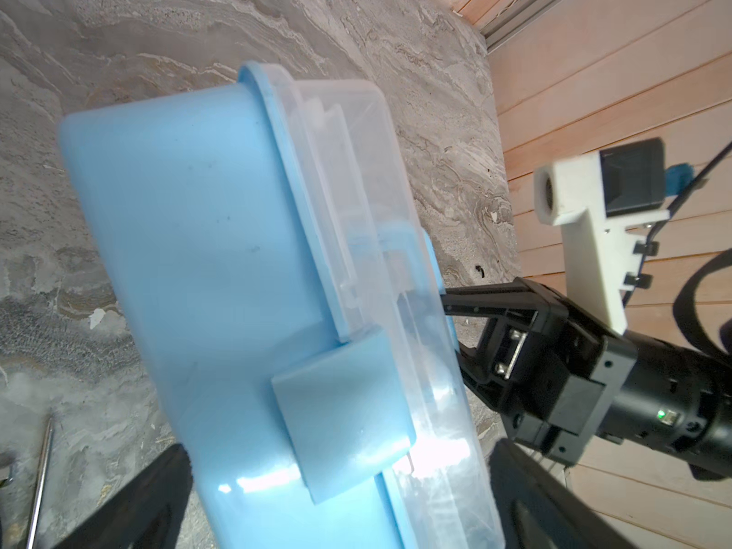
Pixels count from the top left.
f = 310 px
(1) Work out how far the point at <593, 361> is from the camera's viewpoint. I need it in cm. Digits only.
Solution: 14.8
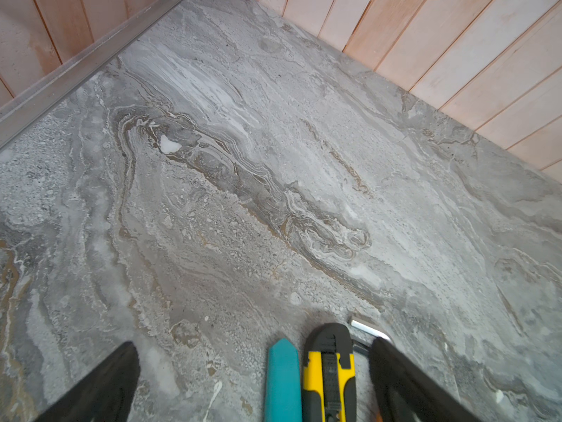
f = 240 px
(2) Work out how far the point at <483, 251> is from the camera's viewpoint. I need it in cm. Digits only.
Solution: 32.7
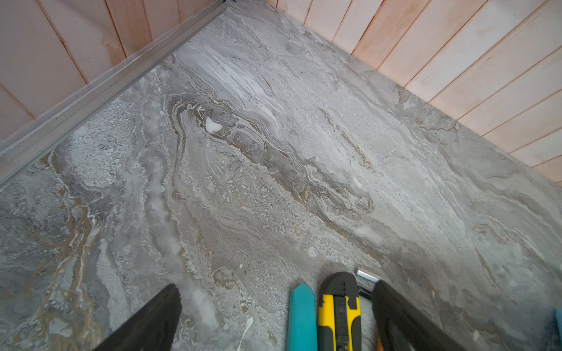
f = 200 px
(3) Work out how far the point at <53, 108> is from the camera's viewpoint. I need it in cm. Digits only.
Solution: 24.4
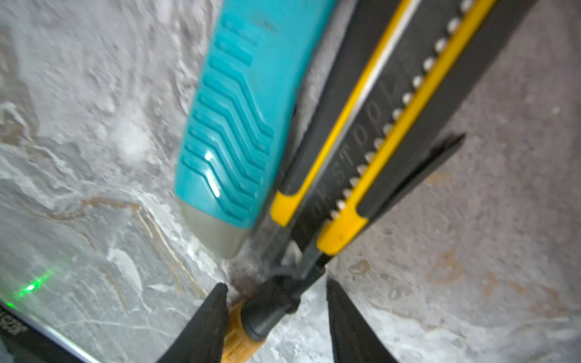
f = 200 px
(4) Work out how far the point at <430, 245> is from the camera's viewpoint. I need it in cm. Digits only.
Solution: 8.2
